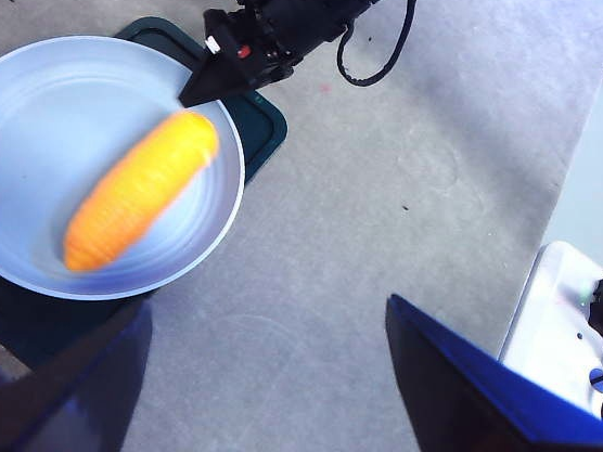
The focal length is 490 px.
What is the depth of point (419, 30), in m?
0.542
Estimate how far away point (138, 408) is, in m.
0.316
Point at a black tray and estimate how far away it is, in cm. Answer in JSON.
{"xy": [35, 324], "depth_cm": 31.4}
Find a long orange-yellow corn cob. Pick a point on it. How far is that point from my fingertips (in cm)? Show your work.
Where the fingertips would meet: at (274, 310), depth ≈ 12.3 cm
Long orange-yellow corn cob: at (130, 196), depth ≈ 32.5 cm
Forward = object depth − fingertip depth = 32.5 − 12.3 = 20.2 cm
Right of the fingertips ≈ -9.3 cm
Down from the fingertips ≈ -2.7 cm
Total distance = √(forward² + right² + down²) = √(20.2² + (-9.3)² + (-2.7)²) = 22.4 cm
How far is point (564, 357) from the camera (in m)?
0.425
